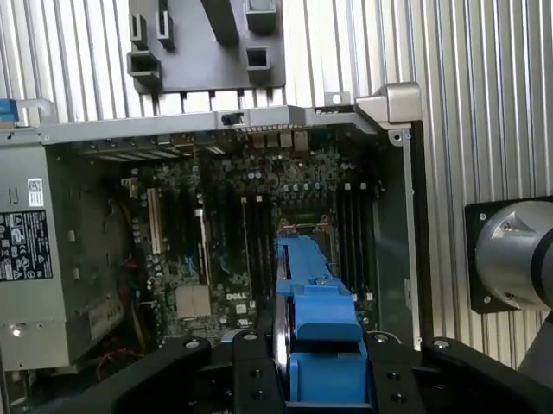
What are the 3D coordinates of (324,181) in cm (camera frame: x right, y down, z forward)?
(6.2, -3.7, 45.3)

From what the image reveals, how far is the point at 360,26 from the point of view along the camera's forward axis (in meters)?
0.461

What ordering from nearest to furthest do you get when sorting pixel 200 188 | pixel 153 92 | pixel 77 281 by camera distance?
1. pixel 77 281
2. pixel 200 188
3. pixel 153 92

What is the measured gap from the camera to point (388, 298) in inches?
16.58

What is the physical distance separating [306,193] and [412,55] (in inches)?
9.52

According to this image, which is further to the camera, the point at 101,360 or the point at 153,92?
the point at 153,92

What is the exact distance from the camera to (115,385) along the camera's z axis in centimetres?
8.0

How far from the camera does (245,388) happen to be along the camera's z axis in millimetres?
79

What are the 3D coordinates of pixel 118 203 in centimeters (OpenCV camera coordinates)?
(-20.4, -0.7, 43.1)

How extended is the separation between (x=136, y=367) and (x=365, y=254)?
403 millimetres

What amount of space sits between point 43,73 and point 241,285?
39.9 cm

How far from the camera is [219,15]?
1.236ft

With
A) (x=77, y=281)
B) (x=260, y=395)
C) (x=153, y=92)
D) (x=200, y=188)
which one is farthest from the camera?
(x=153, y=92)

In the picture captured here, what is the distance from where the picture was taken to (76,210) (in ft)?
1.130

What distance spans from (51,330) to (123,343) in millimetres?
126

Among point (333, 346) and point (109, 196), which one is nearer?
point (333, 346)

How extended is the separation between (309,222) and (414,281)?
0.173 metres

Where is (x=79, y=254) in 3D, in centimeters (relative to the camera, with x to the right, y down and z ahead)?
(-20.4, 4.7, 34.6)

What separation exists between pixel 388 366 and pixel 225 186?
38.3 cm

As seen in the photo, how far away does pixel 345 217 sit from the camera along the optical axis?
45.6 centimetres

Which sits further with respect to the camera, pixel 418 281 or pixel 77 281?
pixel 77 281

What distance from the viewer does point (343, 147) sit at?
451mm

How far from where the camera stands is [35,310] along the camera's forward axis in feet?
1.031
